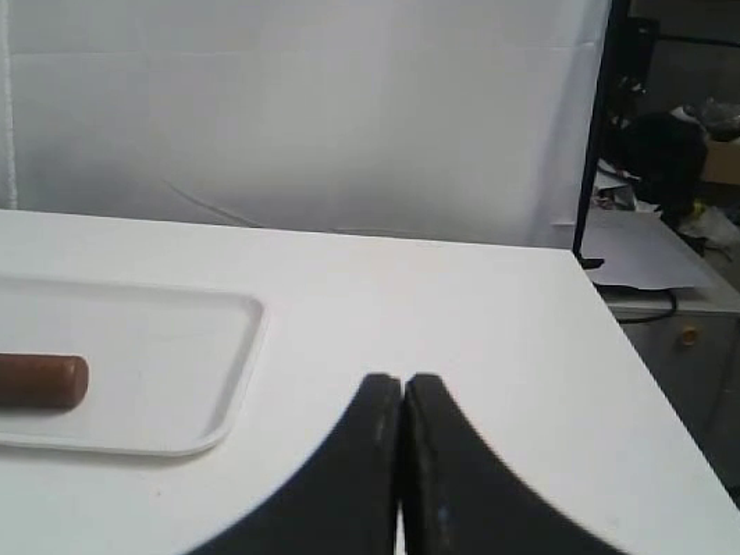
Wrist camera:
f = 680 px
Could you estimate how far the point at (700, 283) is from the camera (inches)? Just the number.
39.2
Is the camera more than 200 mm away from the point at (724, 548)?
Yes
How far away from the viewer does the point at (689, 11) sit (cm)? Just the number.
329.7
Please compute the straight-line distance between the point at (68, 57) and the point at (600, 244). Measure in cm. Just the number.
79.7
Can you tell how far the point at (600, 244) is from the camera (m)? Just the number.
1.096
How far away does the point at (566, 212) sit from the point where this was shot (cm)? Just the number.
81.1
